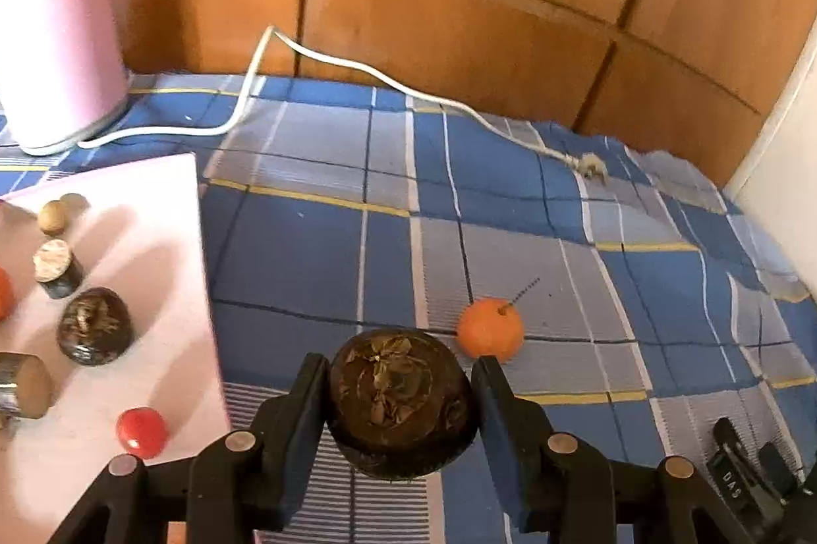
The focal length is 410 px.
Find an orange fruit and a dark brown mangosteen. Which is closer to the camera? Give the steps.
Orange fruit: at (490, 327), depth ≈ 22.6 cm
Dark brown mangosteen: at (400, 402), depth ≈ 9.2 cm
Depths: 9.2 < 22.6
Closer to the camera: dark brown mangosteen
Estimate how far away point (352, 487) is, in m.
0.17
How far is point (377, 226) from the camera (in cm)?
30.7
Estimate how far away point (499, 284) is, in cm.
29.3
